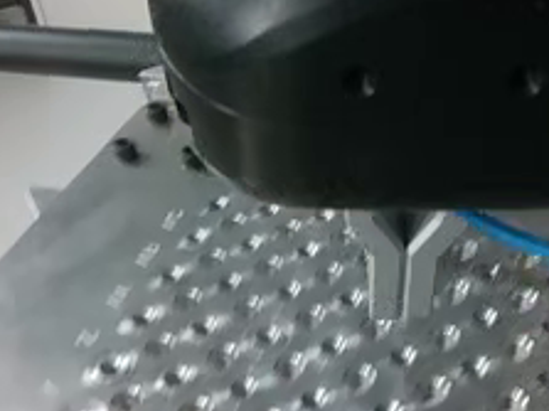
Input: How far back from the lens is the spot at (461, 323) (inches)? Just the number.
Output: 8.3
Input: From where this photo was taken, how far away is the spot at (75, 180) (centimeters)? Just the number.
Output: 29.9
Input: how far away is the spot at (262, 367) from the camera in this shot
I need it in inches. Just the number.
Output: 8.1
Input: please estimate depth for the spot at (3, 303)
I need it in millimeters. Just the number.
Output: 245
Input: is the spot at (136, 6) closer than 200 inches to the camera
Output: Yes
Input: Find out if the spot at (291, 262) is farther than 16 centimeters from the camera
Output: Yes
